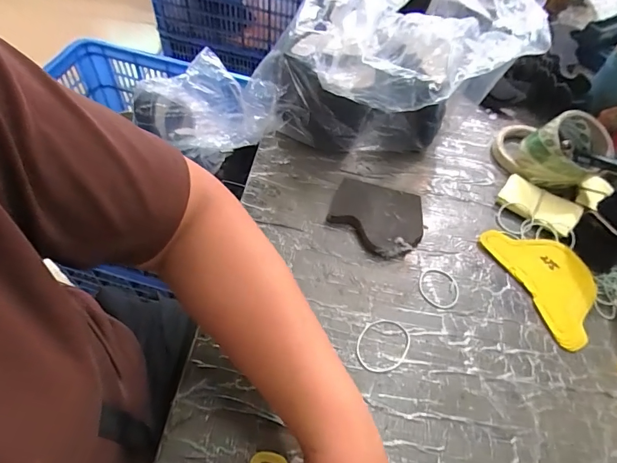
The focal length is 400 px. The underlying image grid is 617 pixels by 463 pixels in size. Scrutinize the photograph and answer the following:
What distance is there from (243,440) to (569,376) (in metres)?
0.324

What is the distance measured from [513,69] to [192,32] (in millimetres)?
1138

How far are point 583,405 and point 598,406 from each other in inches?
0.59

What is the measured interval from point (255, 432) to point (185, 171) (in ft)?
0.743

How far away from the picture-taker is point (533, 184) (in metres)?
0.532

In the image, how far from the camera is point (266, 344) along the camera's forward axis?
276 mm

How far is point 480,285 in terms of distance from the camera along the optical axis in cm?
45.4

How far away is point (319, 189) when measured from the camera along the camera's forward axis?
509 millimetres

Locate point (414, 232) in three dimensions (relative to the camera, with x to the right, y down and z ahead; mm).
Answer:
(122, 2, 466)

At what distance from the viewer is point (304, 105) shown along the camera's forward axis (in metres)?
0.489

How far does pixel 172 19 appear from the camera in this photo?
1.381 meters

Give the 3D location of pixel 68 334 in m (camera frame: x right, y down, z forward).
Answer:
(-0.138, 0.059, 0.232)

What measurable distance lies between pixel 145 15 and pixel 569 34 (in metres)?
2.263

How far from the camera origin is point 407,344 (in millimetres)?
406

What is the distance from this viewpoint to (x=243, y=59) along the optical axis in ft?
4.807

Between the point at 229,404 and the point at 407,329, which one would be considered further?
the point at 407,329

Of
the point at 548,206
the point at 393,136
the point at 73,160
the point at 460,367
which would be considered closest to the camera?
the point at 73,160

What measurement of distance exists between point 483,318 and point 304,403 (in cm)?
25.6

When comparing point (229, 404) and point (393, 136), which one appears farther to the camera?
point (393, 136)

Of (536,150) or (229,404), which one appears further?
(536,150)

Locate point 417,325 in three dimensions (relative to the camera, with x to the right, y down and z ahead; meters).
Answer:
(0.114, 0.097, 0.420)

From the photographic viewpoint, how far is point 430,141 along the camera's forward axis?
1.784 feet

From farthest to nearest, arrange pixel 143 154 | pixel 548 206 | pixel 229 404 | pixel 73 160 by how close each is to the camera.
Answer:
pixel 548 206 > pixel 229 404 > pixel 143 154 > pixel 73 160
